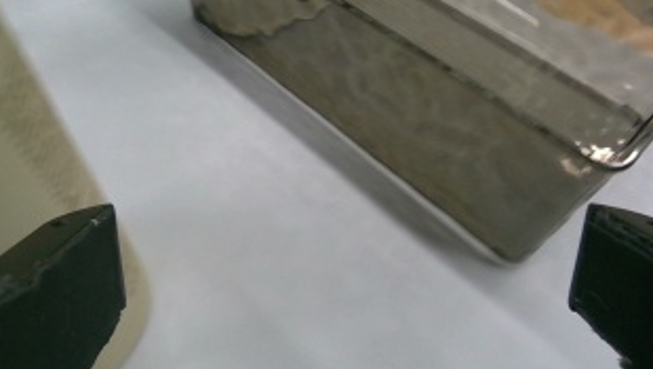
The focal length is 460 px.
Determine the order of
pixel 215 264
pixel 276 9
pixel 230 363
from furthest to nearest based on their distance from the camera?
pixel 276 9 > pixel 215 264 > pixel 230 363

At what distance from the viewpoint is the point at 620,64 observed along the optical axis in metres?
0.276

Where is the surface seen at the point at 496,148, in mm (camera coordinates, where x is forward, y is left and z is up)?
(180, -65, 14)

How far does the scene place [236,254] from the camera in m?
0.211

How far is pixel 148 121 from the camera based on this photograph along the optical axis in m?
0.252

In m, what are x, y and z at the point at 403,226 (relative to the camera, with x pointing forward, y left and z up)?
(0.227, -0.037, -0.021)

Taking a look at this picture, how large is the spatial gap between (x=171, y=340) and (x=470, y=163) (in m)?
0.145

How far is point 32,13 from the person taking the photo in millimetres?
298

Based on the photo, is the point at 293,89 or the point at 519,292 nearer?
the point at 519,292

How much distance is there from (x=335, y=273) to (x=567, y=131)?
0.166 metres

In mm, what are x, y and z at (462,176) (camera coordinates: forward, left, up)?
(202, -59, 4)

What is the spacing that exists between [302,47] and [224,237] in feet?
0.339

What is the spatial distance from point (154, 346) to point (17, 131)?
4.71 inches

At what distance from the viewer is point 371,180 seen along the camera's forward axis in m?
0.241

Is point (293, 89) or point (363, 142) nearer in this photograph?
point (363, 142)

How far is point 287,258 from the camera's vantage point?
0.696ft

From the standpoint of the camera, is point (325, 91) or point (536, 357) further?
point (325, 91)

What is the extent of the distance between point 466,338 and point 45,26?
1.024ft

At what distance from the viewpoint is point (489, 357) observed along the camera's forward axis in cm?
19.4

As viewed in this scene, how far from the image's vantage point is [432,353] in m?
0.193

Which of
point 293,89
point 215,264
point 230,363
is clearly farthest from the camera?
point 293,89

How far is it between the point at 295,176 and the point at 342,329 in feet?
0.271

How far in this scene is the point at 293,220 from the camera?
22.4cm
